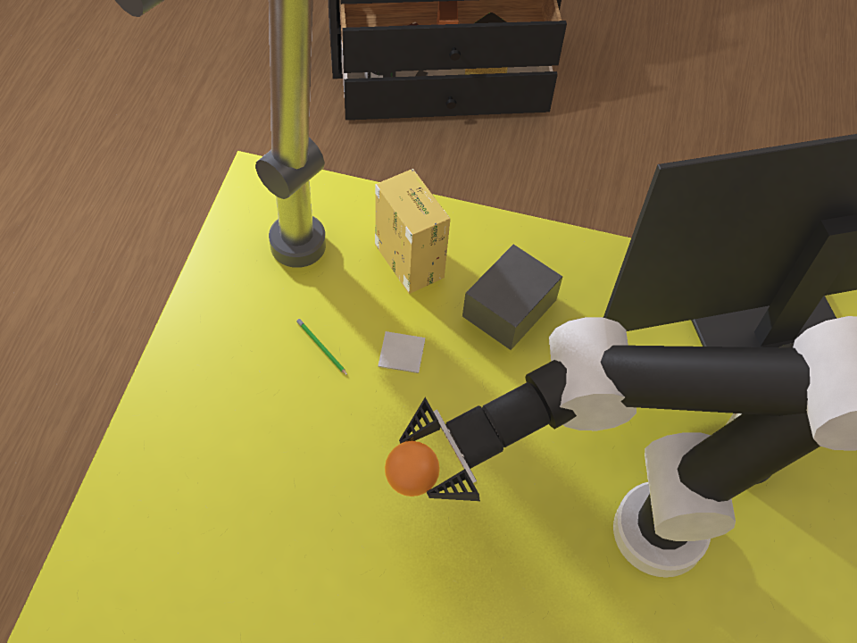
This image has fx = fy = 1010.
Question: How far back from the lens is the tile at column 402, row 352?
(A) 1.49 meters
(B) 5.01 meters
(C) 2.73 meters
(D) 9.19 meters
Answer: (A) 1.49 meters

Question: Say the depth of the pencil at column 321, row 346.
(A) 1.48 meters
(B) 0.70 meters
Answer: (A) 1.48 meters

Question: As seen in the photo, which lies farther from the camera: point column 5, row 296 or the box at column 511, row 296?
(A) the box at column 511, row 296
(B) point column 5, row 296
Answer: (B) point column 5, row 296

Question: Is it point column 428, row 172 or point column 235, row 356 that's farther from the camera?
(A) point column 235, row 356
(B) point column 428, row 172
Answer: (B) point column 428, row 172

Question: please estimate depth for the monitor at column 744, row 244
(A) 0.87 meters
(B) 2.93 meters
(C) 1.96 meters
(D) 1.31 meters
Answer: (D) 1.31 meters

